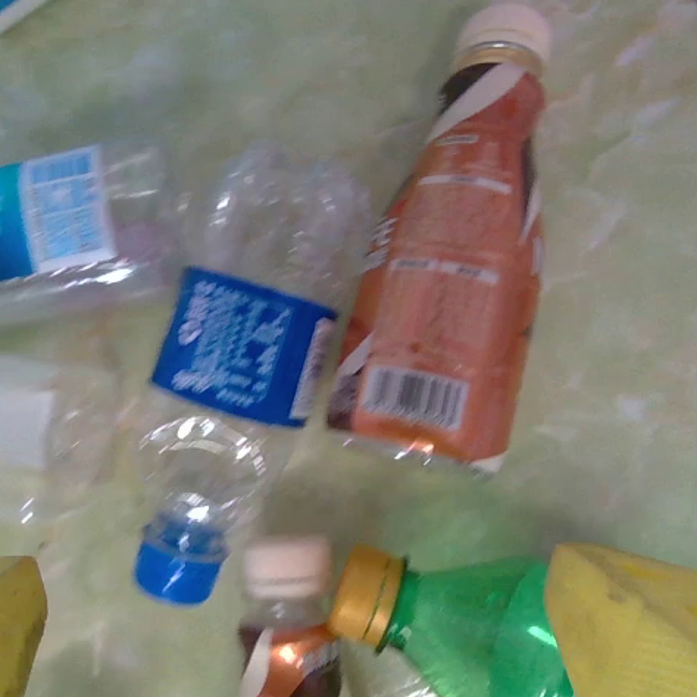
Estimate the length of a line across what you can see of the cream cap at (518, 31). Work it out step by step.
True span: about 3.0 cm
Edge pixels: (463, 28), (550, 34)
Span in pixels = sqrt((550 - 463)^2 + (34 - 28)^2) = 87 px
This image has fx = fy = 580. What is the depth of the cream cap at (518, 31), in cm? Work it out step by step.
Distance from the camera = focal length * true span / span in pixels = 580 * 3.0 / 87 = 20.0 cm
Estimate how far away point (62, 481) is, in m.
0.21
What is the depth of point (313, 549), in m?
0.20
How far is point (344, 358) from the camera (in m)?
0.18
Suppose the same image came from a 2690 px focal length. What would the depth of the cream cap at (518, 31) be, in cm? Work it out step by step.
Distance from the camera = focal length * true span / span in pixels = 2690 * 3.0 / 87 = 92.8 cm
